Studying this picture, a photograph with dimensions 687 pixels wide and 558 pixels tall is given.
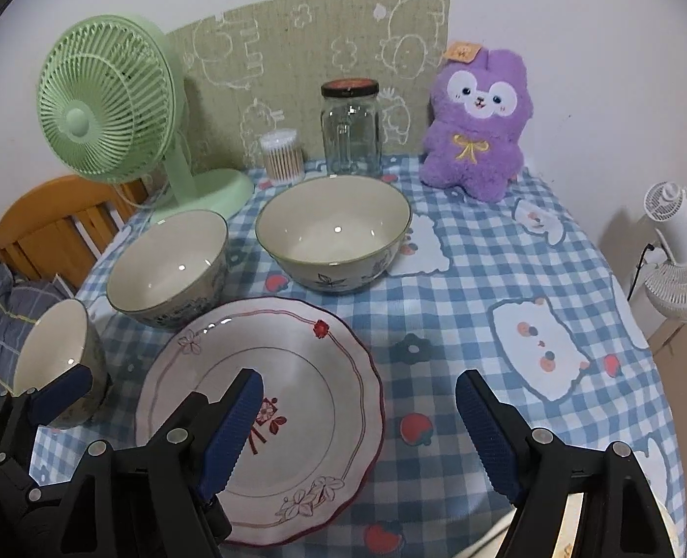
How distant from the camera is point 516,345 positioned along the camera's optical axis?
21.4cm

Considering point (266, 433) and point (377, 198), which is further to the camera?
point (377, 198)

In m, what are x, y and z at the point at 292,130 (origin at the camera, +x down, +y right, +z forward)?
(-0.212, -0.074, 0.392)

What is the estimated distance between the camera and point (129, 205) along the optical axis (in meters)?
0.476

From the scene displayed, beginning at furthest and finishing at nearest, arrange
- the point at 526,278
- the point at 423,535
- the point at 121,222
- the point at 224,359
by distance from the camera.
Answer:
the point at 121,222 → the point at 526,278 → the point at 224,359 → the point at 423,535

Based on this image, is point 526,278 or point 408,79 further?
point 408,79

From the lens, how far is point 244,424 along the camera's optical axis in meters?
0.089

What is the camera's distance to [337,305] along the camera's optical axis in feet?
0.853

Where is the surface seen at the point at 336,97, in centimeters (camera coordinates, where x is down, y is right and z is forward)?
(-21.5, -1.1, 31.3)

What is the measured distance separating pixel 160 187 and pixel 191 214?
33.4 centimetres

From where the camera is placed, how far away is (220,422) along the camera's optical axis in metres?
0.076

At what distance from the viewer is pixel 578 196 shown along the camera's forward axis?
0.459 m

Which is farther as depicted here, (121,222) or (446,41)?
(121,222)

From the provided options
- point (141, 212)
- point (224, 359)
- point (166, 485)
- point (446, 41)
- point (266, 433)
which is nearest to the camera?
point (166, 485)

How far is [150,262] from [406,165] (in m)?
0.367

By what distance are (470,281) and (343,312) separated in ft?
0.403

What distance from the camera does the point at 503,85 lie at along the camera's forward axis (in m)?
0.283

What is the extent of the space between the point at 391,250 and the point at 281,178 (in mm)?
265

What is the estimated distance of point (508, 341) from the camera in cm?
21.8

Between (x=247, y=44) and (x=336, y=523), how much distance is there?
1.776ft

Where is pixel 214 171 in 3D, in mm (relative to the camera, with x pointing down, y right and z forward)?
(-179, -214, 447)

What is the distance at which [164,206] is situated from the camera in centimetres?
39.5

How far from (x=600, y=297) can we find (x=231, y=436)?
33.6 centimetres
